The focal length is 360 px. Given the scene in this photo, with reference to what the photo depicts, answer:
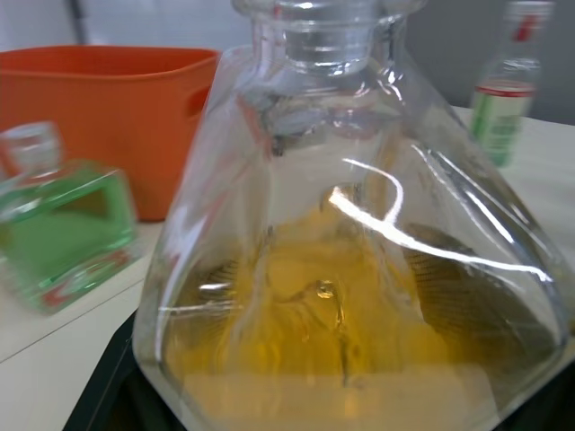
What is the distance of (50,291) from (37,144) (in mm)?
101

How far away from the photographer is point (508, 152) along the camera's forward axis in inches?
18.10

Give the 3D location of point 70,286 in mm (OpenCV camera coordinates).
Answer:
(-158, 53, 255)

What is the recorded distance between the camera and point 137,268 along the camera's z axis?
299 millimetres

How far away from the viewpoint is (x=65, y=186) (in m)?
0.244

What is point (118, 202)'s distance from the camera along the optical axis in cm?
27.5

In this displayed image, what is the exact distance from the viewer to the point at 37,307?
0.252 metres

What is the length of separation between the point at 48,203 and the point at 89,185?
0.029 metres

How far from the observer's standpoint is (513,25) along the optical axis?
16.68 inches

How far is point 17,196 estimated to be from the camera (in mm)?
229

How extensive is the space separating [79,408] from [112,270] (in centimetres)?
25.4

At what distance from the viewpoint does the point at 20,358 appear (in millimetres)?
222

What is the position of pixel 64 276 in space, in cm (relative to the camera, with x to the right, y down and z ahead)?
(-15.9, 4.4, 24.9)

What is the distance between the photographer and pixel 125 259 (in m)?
0.292

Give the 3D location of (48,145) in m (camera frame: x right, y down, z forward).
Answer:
(-0.160, -0.046, 0.234)

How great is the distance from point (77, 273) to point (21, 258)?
37mm
